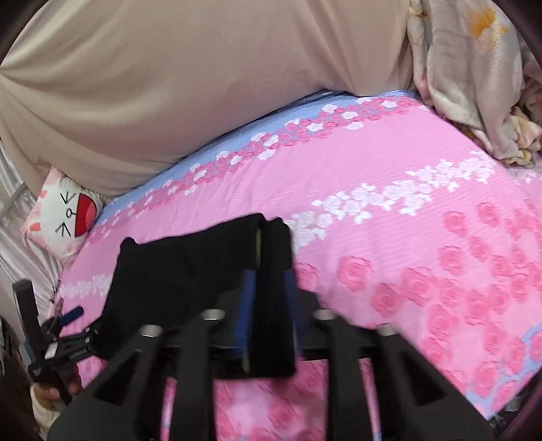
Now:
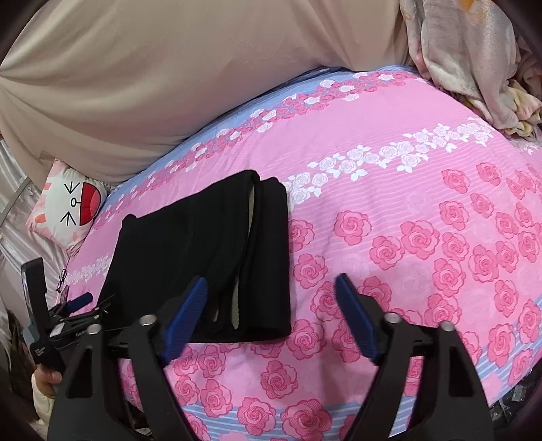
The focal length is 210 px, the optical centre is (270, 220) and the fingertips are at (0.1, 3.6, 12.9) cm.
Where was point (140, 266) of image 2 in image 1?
[141, 297]
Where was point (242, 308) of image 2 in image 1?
[250, 349]
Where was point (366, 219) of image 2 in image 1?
[368, 266]
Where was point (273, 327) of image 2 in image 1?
[280, 367]
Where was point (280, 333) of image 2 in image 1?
[286, 372]
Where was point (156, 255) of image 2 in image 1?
[157, 289]
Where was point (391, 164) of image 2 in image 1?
[394, 206]
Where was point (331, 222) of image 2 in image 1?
[336, 267]
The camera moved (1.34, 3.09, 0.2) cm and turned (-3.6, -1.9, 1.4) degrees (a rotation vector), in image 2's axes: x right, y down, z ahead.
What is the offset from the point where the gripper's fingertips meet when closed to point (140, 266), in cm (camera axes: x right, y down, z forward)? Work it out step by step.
Same point in image 1: (141, 297)
Lens distortion: too large to triangulate
Estimated depth ≈ 22.7 cm
Right of the camera ≈ -16.7 cm
Down from the camera ≈ 5.9 cm
Offset = (right, down, depth) - fingertips = (-16.7, 5.9, 22.7) - (0.1, 3.6, 12.9) = (-16.8, 2.3, 9.8) cm
Between the fingers? no
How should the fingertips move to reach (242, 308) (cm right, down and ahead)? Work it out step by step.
Same point in image 1: (250, 349)
Lens distortion: too large to triangulate
Estimated depth ≈ 14.1 cm
Right of the camera ≈ -2.0 cm
Down from the camera ≈ 6.3 cm
Offset = (right, down, depth) - fingertips = (-2.0, 6.3, 14.1) - (0.1, 3.6, 12.9) = (-2.1, 2.7, 1.2) cm
Between the fingers? no
